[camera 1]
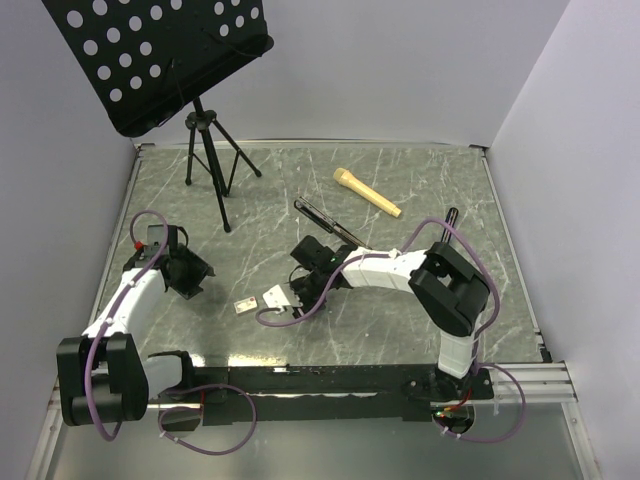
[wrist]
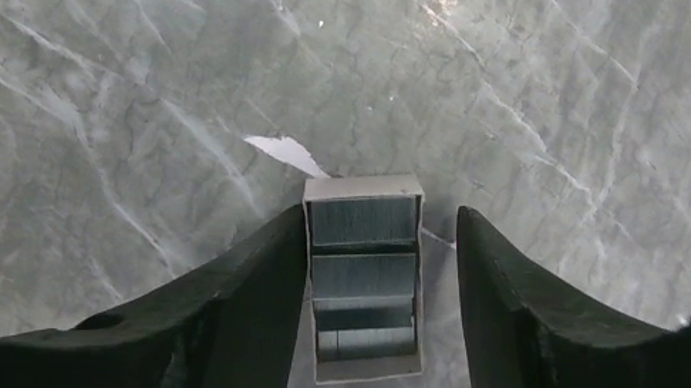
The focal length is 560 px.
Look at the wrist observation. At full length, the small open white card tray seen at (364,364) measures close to 5.5 cm.
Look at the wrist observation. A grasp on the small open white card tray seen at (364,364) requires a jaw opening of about 2.9 cm.
